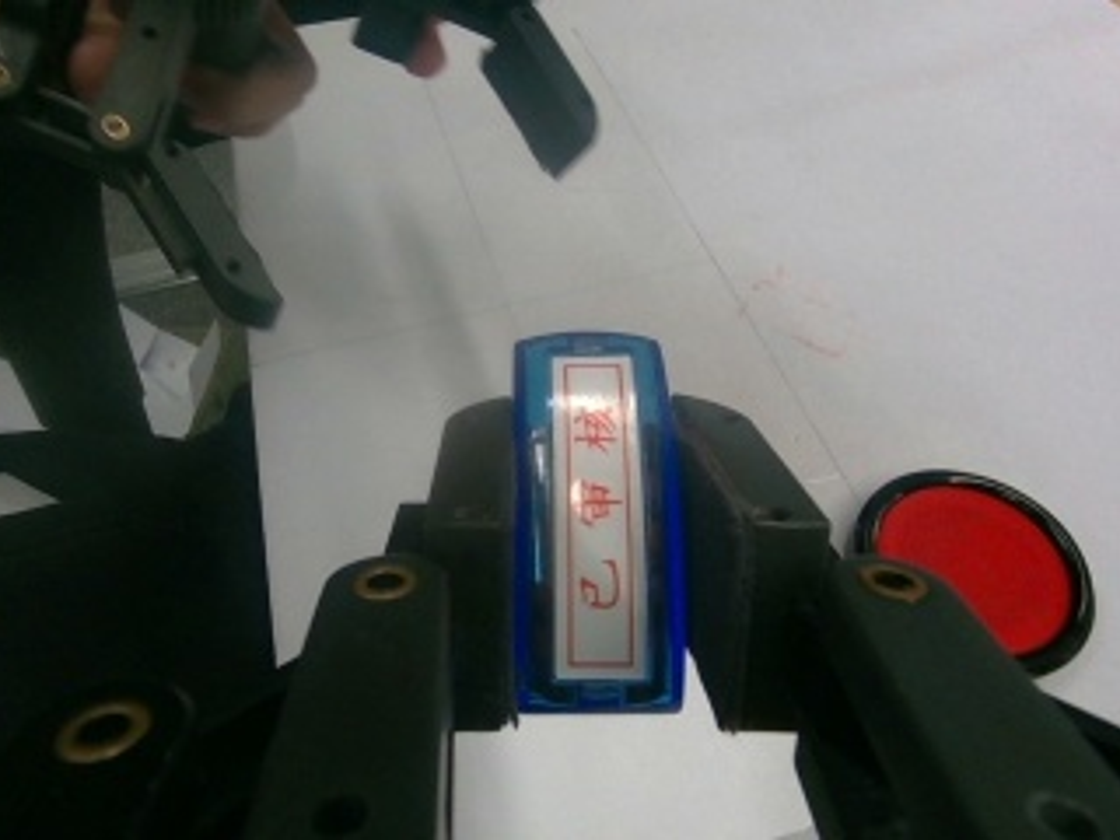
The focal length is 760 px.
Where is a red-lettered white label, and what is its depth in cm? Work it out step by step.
Location: (596, 460)
Edge pixels: (602, 358), (602, 677)
Span in pixels = 677 − 358 = 319 px
Real span ≈ 4.0 cm
Distance from the camera = focal length × real span / span in pixels = 760 × 4.0 / 319 = 9.5 cm
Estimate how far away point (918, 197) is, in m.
0.344
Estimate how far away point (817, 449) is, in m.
0.271
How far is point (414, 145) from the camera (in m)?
0.380
